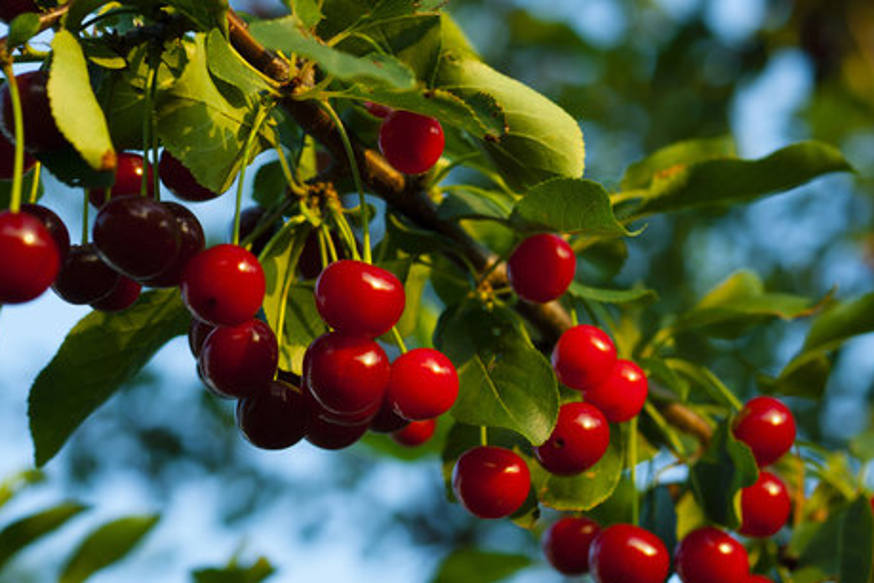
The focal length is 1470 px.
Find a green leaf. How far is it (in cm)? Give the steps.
Pixel: (98, 366)
Opposite edges: (31, 433), (176, 290)
Apparent span = sqrt((176 - 31)**2 + (433 - 290)**2) = 204 px
True span ~ 4.6 cm
Distance from the camera = focal length * true span / apparent span = 1470 * 4.6 / 204 = 33.1 cm
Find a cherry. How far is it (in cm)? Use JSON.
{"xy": [8, 258], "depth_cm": 26.8}
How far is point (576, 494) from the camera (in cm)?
35.3
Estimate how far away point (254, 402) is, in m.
0.31
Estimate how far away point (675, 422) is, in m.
0.39
